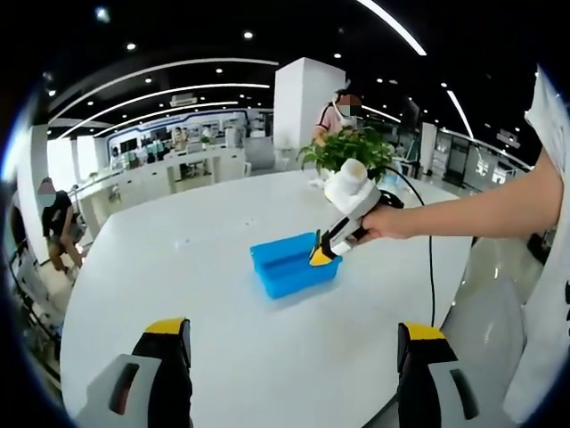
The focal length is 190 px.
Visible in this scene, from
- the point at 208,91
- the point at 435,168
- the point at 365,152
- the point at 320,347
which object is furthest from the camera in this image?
the point at 435,168

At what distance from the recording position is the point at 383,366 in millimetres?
223

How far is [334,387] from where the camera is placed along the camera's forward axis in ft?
0.67

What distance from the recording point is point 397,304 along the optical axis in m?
0.34

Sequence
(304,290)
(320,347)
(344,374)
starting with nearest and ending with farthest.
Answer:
(344,374) → (320,347) → (304,290)

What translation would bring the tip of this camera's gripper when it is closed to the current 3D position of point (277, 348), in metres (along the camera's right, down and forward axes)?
(-0.033, 0.132, 0.148)

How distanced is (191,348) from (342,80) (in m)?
4.09

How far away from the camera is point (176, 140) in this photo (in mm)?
3783

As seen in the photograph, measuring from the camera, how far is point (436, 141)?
12.830 ft

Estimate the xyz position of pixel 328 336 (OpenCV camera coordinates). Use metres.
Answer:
(0.056, 0.180, 0.284)

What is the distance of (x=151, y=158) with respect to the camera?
346.2 cm

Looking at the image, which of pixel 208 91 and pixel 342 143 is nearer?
pixel 342 143

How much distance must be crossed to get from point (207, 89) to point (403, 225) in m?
5.67

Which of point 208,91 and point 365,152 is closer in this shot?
point 365,152

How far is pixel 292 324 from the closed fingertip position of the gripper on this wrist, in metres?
0.22

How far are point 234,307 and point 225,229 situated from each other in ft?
1.02

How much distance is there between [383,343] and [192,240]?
56.2cm

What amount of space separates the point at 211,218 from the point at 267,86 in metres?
4.92

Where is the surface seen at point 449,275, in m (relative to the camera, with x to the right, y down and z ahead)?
(0.439, 0.127, 0.394)

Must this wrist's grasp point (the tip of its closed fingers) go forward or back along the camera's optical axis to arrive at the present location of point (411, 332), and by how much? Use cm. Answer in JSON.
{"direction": "back", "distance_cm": 3.8}

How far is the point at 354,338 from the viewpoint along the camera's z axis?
0.28 metres

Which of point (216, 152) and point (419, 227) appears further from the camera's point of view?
point (216, 152)

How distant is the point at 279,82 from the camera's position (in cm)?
279.8

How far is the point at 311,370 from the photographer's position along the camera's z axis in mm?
230

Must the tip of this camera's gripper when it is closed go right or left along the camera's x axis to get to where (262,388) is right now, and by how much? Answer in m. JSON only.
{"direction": "left", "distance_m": 0.052}

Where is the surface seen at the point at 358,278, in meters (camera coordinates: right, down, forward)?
(0.145, 0.109, 0.409)

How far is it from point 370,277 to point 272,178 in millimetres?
874
